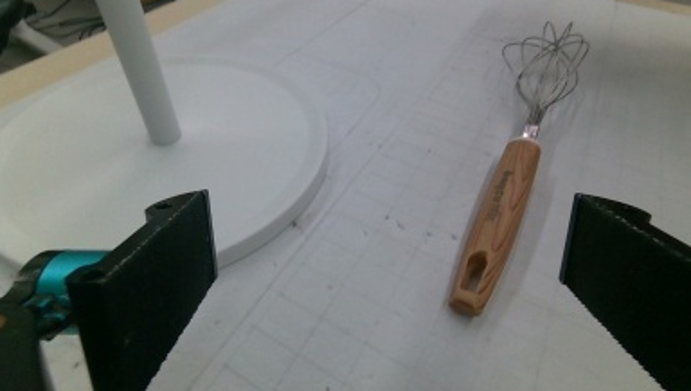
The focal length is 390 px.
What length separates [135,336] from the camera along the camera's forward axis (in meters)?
0.067

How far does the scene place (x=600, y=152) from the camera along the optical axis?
0.277 m

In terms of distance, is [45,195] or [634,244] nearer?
[634,244]

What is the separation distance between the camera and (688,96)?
33.5 centimetres

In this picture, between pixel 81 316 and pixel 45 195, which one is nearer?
pixel 81 316

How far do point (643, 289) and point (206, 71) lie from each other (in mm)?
314

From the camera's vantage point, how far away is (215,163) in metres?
0.239

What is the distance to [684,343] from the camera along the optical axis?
2.58 inches

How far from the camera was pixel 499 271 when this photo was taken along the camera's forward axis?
0.628ft

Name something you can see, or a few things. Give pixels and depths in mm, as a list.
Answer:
- whisk [506, 191]: 215 mm

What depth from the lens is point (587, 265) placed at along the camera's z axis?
9.1 cm

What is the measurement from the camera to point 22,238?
0.194 meters

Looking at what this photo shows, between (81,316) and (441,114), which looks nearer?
(81,316)

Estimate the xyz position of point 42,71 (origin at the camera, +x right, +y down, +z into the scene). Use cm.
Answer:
(-26.2, -10.7, 33.5)

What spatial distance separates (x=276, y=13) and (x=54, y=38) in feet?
5.682

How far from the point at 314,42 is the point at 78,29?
1.860 m

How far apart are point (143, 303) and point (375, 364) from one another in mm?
124

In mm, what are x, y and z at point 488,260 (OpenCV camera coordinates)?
(70, 32, 190)
